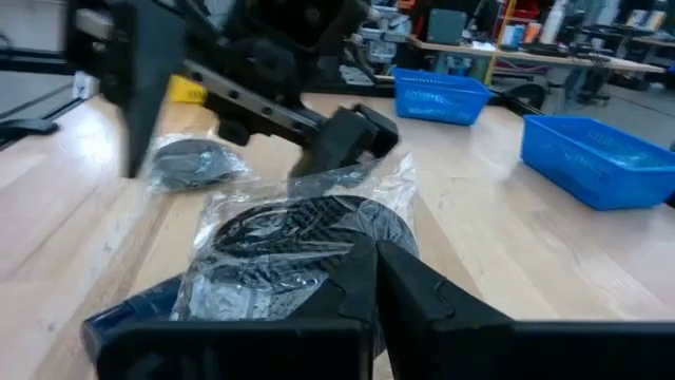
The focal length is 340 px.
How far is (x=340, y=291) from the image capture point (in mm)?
70

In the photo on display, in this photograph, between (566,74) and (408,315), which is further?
(566,74)

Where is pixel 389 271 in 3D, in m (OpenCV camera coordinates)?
(0.012, 0.019, 0.083)

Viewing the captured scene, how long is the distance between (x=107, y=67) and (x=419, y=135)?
1.383 ft

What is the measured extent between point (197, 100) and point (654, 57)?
471.9 cm

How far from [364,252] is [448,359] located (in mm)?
43

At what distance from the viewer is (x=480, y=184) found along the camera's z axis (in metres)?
0.396

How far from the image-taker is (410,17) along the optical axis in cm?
207.7

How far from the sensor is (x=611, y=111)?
342.8 centimetres

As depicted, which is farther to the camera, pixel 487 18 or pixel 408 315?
pixel 487 18

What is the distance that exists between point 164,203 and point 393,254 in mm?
266

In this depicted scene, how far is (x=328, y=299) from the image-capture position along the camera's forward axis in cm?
6.6

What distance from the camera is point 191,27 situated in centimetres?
16.4

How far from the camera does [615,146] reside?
44.8 centimetres

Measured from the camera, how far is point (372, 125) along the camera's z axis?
0.193 m

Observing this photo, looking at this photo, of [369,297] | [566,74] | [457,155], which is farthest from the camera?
[566,74]

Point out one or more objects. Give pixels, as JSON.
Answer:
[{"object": "crinkled clear plastic wrapper", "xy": [301, 248]}]

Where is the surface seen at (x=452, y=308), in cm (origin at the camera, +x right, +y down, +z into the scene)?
(2.1, 2.1, 6.2)
